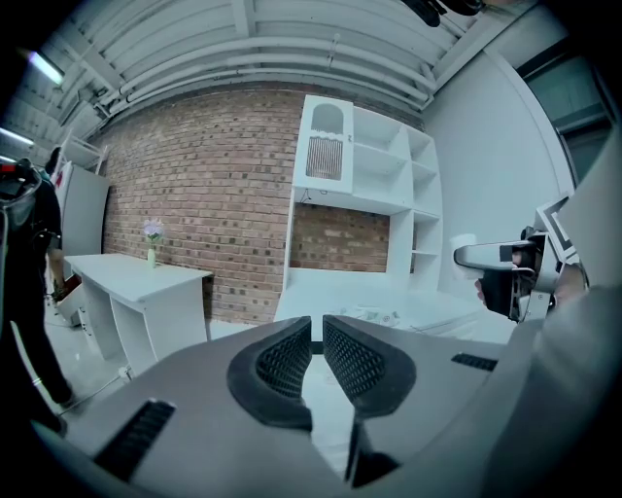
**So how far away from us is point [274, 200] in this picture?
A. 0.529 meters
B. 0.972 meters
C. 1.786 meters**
B

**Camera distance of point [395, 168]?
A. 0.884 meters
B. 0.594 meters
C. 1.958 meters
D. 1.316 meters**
A

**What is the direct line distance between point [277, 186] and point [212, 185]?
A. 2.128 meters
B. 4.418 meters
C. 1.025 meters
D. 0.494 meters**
D

